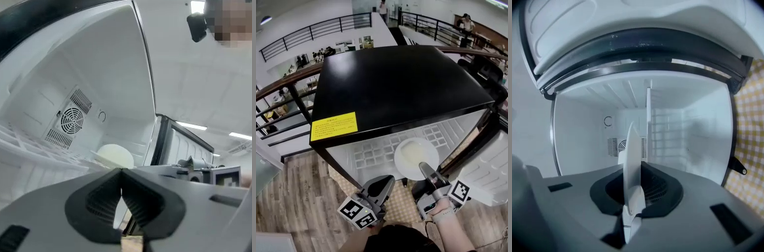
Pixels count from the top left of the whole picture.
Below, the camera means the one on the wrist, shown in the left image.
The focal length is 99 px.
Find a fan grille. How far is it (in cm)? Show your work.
Position in the image: (70, 121)
Edges: (70, 134), (74, 107)
Span in the image = sqrt((74 - 70)**2 + (134 - 107)**2) = 27 px
Physical span ~ 8.3 cm
Distance = focal length * physical span / span in the image = 99 * 8.3 / 27 = 30.4 cm
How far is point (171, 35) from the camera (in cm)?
164.7
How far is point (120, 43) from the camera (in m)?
0.17
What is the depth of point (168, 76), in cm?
255.0
